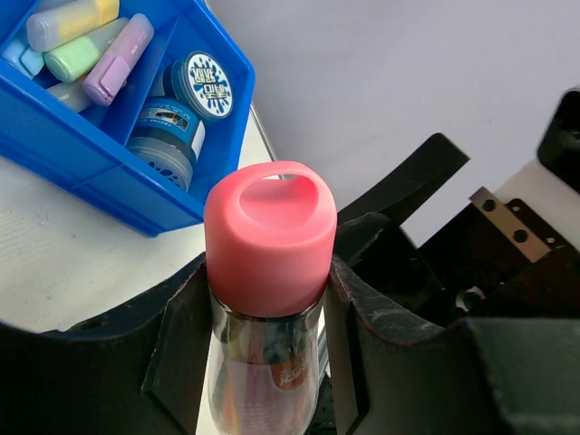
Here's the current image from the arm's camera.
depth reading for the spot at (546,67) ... 428 mm
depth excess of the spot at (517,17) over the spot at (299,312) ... 303 mm
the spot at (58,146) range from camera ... 222 mm
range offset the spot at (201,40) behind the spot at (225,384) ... 208 mm
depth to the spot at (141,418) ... 74 mm
